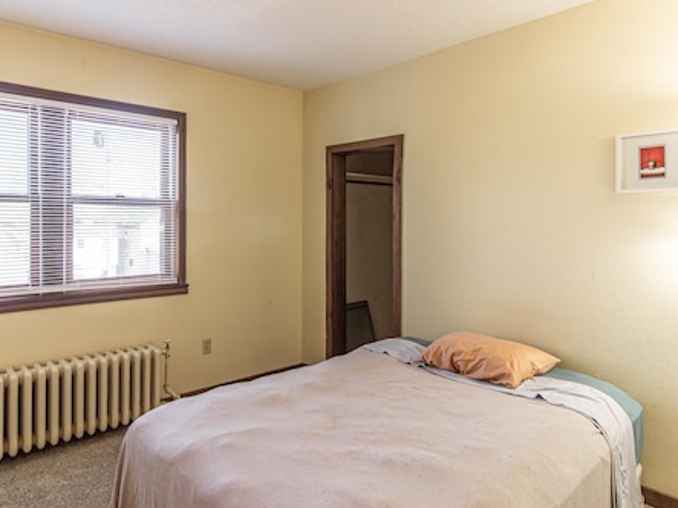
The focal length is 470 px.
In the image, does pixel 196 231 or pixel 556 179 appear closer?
pixel 556 179

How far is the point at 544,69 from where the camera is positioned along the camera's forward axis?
270 cm

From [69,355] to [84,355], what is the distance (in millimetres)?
89

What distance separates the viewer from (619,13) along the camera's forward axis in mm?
2442

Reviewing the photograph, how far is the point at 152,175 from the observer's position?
3183 mm

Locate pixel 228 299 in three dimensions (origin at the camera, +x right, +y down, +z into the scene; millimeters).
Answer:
(-886, 356, 3650)

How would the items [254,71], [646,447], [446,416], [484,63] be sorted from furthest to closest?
[254,71]
[484,63]
[646,447]
[446,416]

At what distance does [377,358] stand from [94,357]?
1742mm

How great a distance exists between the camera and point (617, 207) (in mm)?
2497

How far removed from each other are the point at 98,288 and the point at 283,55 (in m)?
2.00

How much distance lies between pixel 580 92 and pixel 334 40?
1430 mm

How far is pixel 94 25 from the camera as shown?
2558mm

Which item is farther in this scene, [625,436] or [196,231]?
[196,231]

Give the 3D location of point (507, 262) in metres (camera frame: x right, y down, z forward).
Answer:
(0.99, 0.05, 2.90)

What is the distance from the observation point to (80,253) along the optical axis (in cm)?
285

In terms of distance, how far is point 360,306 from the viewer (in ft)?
15.2

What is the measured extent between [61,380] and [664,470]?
3195mm

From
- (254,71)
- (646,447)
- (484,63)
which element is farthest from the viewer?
(254,71)

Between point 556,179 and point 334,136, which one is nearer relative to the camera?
point 556,179

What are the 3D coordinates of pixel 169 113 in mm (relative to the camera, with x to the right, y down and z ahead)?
(-1219, -1002, 3208)

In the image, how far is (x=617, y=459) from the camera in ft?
6.52

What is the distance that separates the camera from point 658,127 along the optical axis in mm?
2353

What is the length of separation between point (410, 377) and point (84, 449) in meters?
1.97
